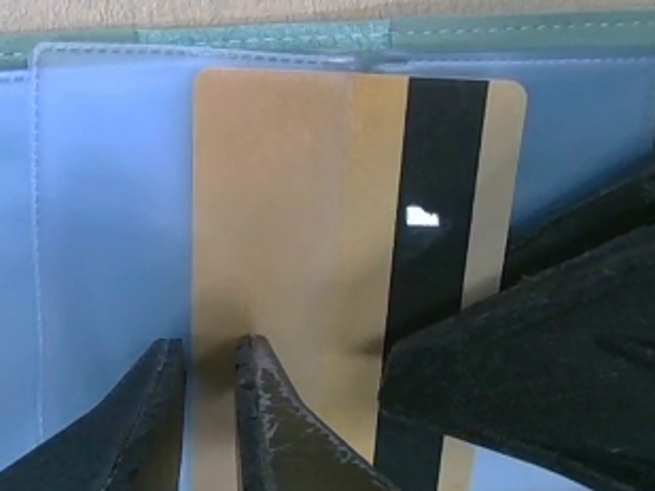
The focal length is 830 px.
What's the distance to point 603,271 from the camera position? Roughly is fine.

0.12 m.

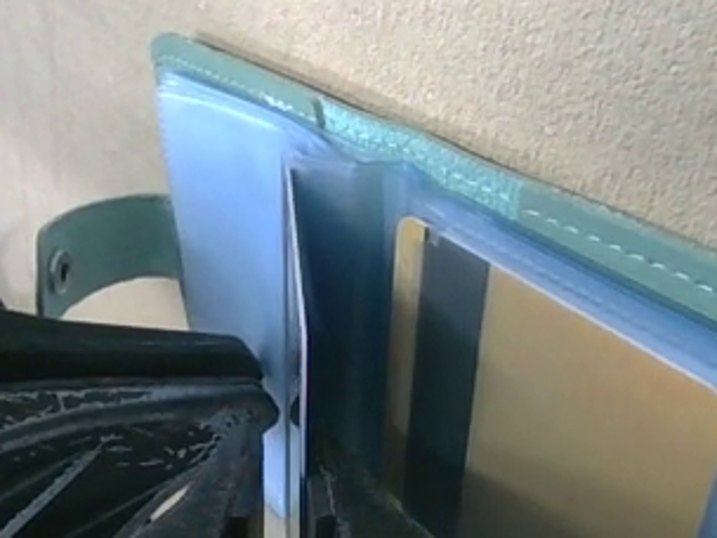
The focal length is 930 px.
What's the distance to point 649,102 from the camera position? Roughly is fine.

0.10 m.

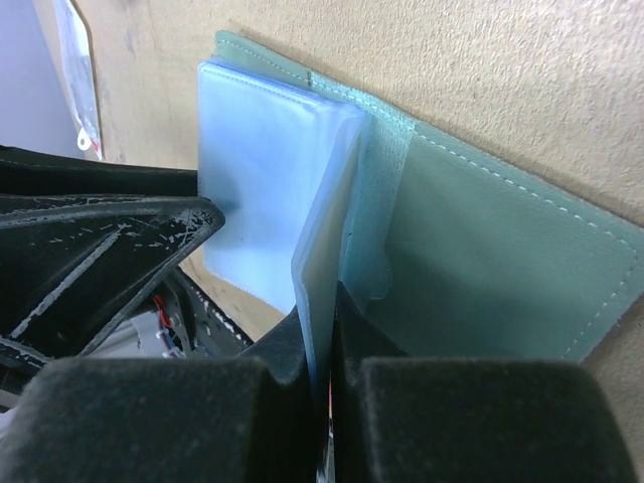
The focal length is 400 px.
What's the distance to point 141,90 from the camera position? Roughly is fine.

0.27 m.

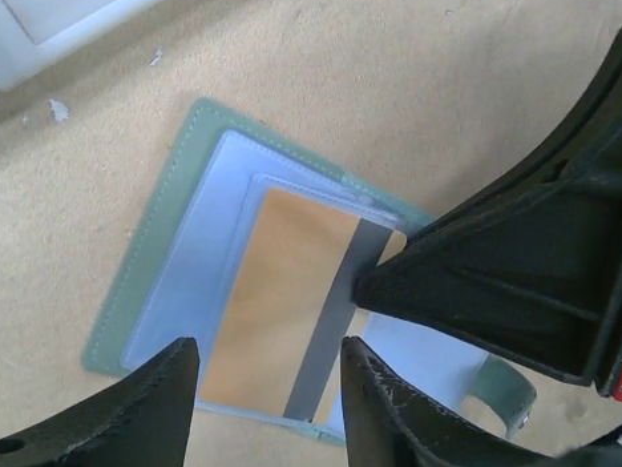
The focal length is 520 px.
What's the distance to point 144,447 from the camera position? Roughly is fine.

0.09 m.

